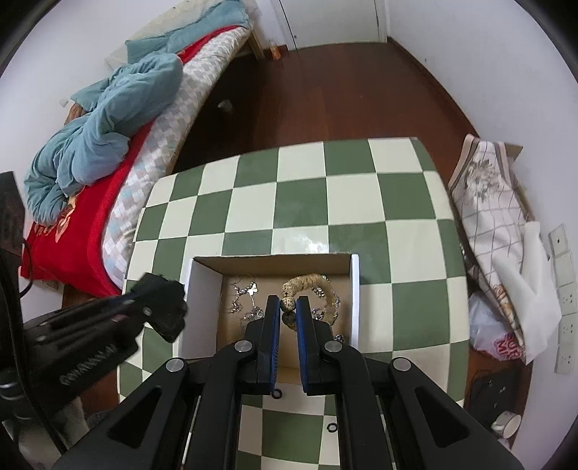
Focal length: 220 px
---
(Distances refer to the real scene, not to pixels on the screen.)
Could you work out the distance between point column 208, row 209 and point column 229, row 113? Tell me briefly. About 1.207 meters.
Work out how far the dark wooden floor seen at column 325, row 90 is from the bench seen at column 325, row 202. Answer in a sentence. The distance is about 1.192 meters.
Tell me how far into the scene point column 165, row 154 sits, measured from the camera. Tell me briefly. Estimated at 0.520 meters.
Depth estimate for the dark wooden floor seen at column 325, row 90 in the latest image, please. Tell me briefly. 1.095 meters from the camera.
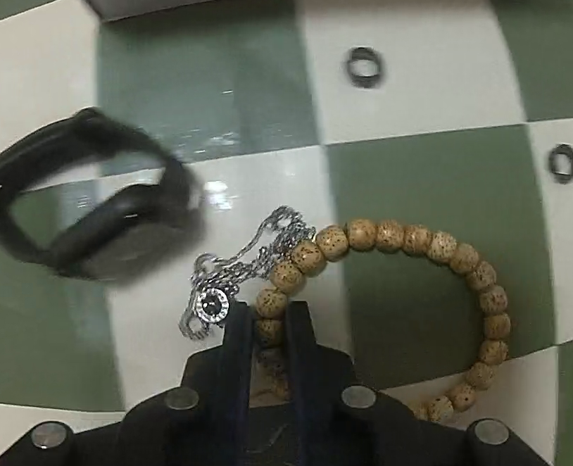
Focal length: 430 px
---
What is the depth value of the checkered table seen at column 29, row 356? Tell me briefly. 0.133 meters or so.
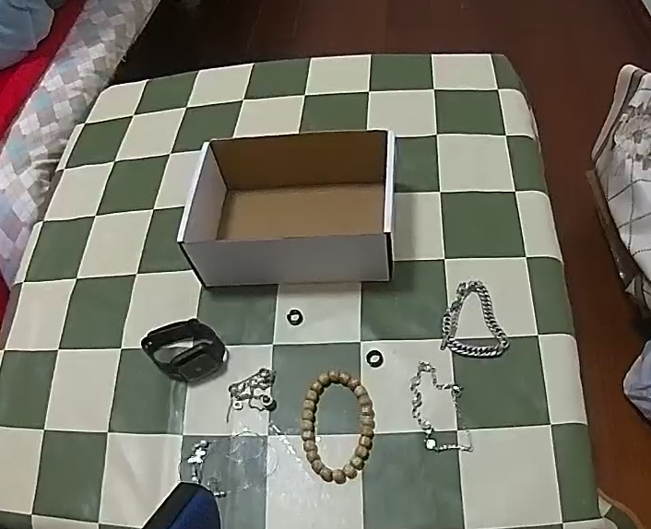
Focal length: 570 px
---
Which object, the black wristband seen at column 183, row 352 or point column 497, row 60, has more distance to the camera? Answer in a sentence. Point column 497, row 60 is further.
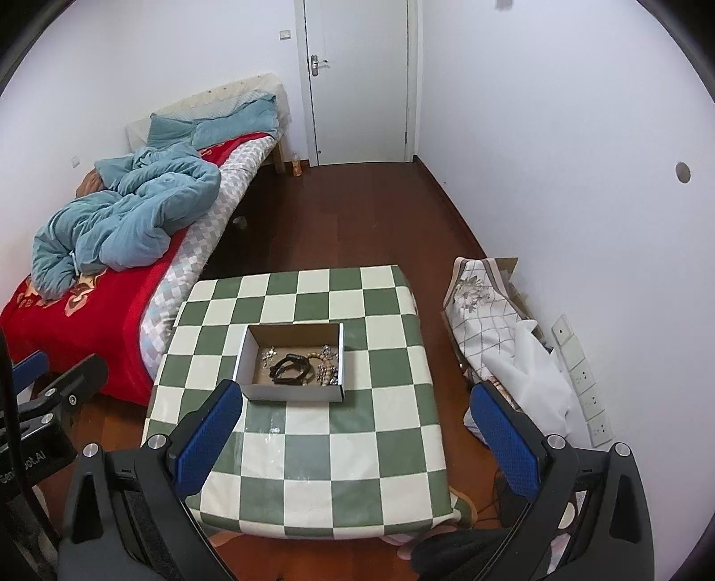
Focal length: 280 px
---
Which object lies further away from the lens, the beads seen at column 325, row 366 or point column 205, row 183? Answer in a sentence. Point column 205, row 183, it's more distant.
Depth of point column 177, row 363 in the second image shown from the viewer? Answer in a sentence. It's 0.133 meters away.
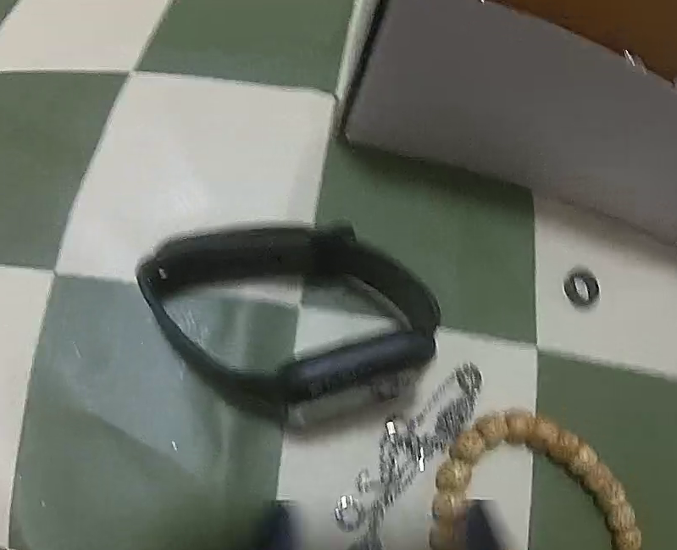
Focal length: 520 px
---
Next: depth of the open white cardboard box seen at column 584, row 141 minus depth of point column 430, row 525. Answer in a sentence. It's 0.021 meters farther away.
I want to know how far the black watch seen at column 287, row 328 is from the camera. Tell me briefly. Somewhere near 0.147 meters.
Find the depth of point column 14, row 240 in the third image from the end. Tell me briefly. Roughly 0.662 meters.
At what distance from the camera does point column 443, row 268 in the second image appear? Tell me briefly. 0.134 meters.
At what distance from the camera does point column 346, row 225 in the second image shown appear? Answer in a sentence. It's about 0.133 meters away.
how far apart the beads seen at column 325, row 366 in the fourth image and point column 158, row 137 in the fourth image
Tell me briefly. 2.590 meters or so.
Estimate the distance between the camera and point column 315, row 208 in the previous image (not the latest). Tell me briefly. 1.766 meters or so.
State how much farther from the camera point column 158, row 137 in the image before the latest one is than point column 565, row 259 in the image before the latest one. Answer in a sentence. The gap is 0.950 meters.
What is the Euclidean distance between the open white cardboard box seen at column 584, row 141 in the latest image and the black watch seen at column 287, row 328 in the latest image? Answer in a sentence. The distance is about 0.111 meters.
